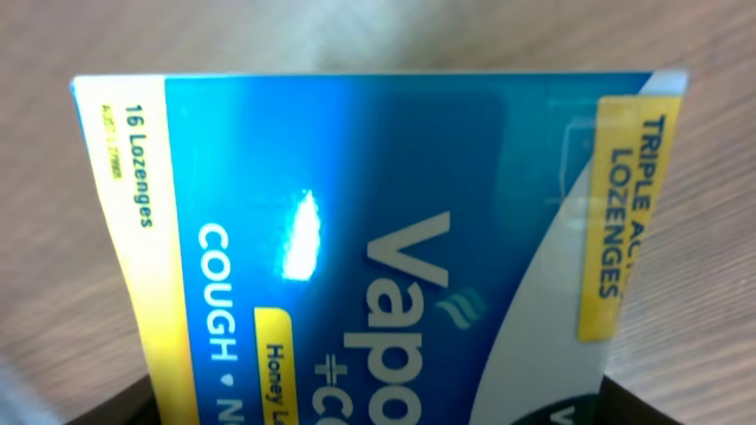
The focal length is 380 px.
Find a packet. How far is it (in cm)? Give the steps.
Pixel: (379, 226)
Endpoints: (116, 252), (639, 247)
Span in the image = sqrt((639 - 116)^2 + (252 - 247)^2) = 523 px
Real span: about 7.7 cm
Depth = focal length * real span / span in the image = 380 * 7.7 / 523 = 5.6 cm
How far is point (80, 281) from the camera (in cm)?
18.6
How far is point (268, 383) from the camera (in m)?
0.06
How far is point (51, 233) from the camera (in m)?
0.18
